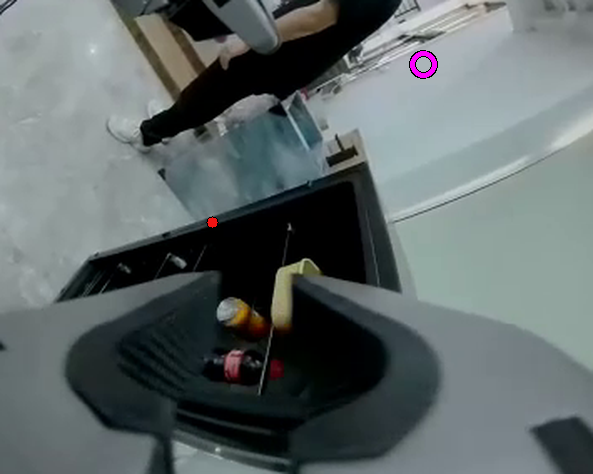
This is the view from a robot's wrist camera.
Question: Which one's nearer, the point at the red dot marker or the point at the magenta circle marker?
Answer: The point at the red dot marker

